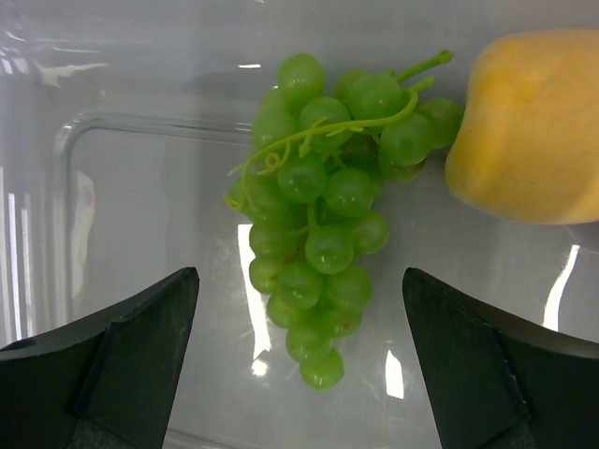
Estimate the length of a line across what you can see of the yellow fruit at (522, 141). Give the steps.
Physical span ≈ 5.7 cm
Edge pixels: (522, 33), (522, 221)
Span in pixels = 221 - 33 = 188 px
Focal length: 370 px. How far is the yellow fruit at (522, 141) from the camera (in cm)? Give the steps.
Depth = focal length × physical span / span in pixels = 370 × 5.7 / 188 = 11.2 cm
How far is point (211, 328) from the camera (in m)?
0.20
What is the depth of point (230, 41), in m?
0.17
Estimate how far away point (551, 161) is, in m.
0.10
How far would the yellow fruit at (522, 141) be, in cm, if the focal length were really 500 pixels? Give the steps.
Depth = focal length × physical span / span in pixels = 500 × 5.7 / 188 = 15.2 cm
